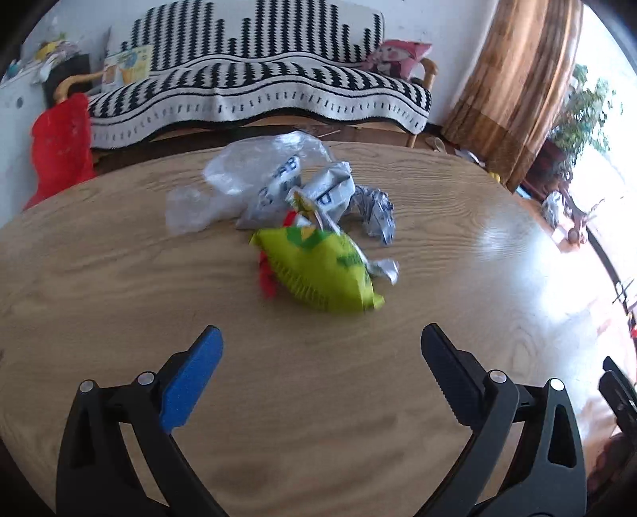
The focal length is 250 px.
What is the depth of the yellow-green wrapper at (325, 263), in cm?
15.6
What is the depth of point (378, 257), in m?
0.22
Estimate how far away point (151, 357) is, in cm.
12.8
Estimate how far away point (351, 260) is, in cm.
14.5
